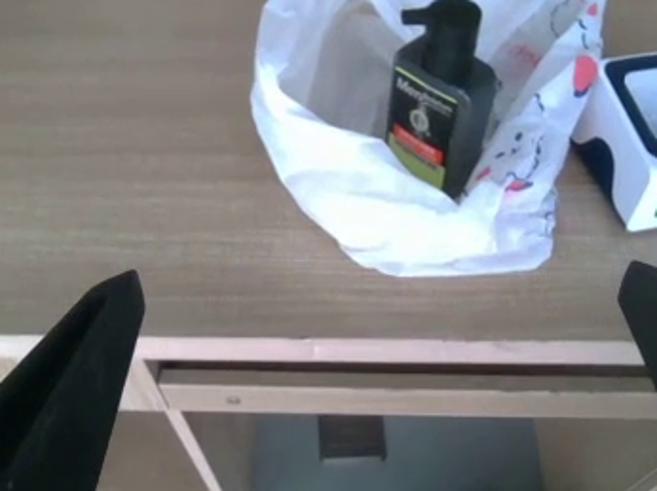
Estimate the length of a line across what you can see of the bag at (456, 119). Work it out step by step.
True size ≈ 21.6 cm
Edge pixels: (255, 119), (576, 119)
Apparent size = 576 - 255 = 321 px
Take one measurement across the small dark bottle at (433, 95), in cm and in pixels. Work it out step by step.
True size ≈ 6.4 cm
Edge pixels: (392, 91), (492, 102)
Apparent size = sqrt((492 - 392)^2 + (102 - 91)^2) = 101 px
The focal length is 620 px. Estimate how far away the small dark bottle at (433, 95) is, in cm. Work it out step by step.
Distance from the camera = focal length * true size / apparent size = 620 * 6.4 / 101 = 39.3 cm
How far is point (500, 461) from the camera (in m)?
1.088
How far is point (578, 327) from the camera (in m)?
0.397
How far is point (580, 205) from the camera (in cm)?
45.4
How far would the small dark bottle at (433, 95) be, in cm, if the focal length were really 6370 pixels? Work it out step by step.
Distance from the camera = focal length * true size / apparent size = 6370 * 6.4 / 101 = 403.6 cm
